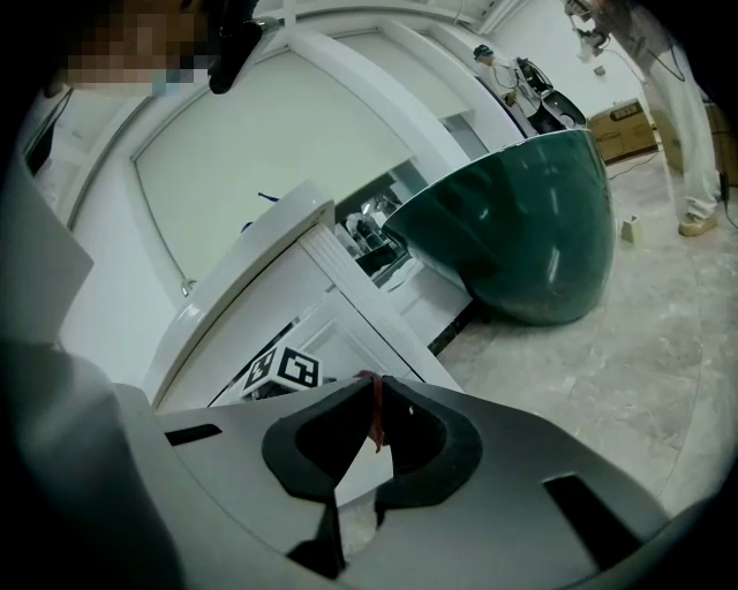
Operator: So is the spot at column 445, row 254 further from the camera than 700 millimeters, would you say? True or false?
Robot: false
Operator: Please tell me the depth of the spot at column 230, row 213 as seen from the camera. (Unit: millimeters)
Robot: I'd estimate 740 millimeters.
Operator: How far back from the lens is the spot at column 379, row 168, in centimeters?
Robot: I'd estimate 91.8 centimeters.
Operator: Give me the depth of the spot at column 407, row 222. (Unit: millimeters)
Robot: Somewhere near 373 millimeters.
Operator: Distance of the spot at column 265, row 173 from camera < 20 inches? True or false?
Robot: false
